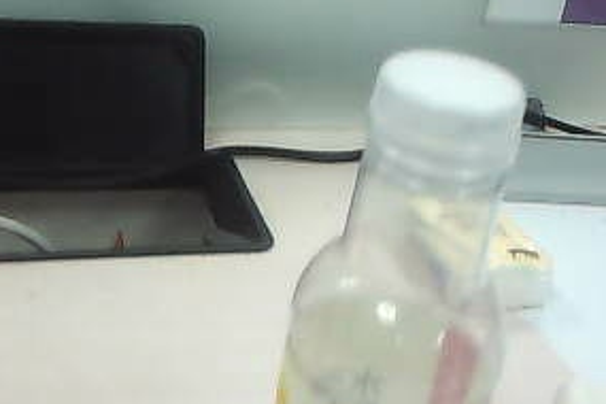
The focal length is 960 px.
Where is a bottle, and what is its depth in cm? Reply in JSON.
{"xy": [394, 337], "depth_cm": 26.6}
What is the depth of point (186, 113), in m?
0.617
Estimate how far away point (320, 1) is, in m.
0.647
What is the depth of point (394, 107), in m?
0.250
